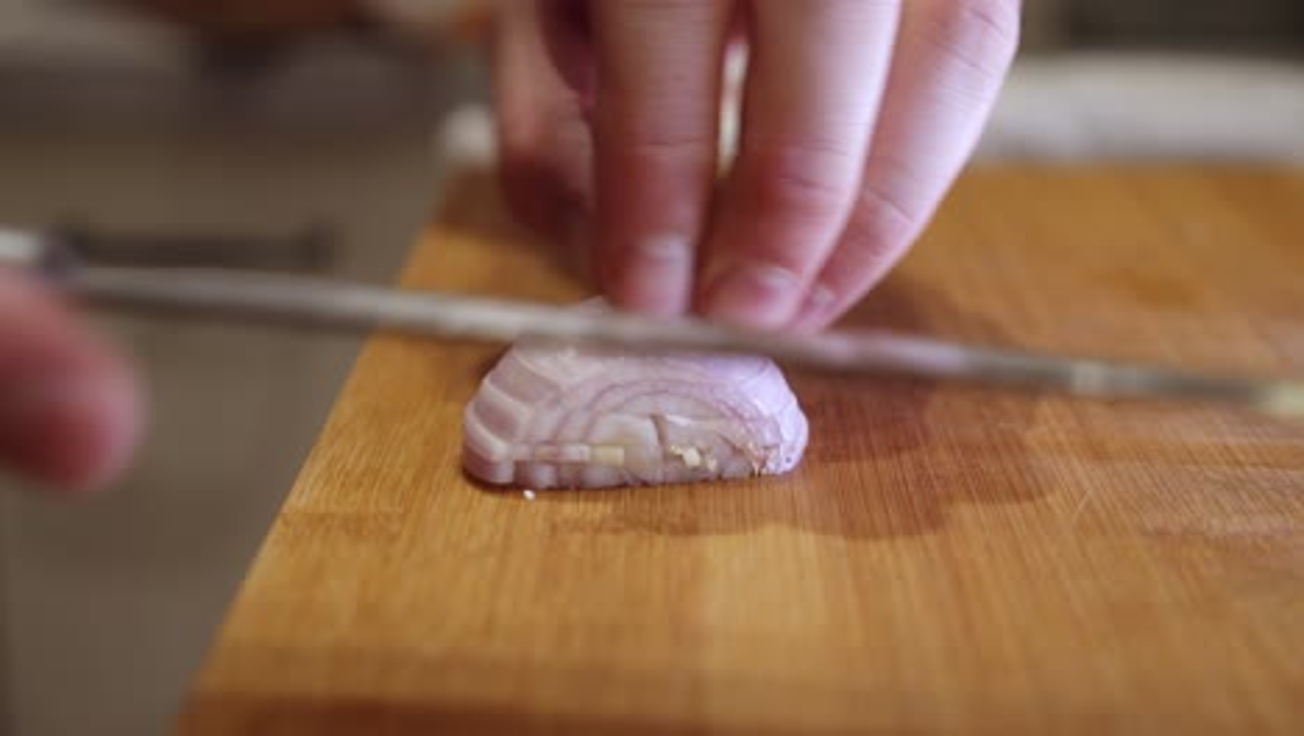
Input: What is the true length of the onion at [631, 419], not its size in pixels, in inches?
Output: 1.8
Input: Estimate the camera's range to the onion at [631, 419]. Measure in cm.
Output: 27.7
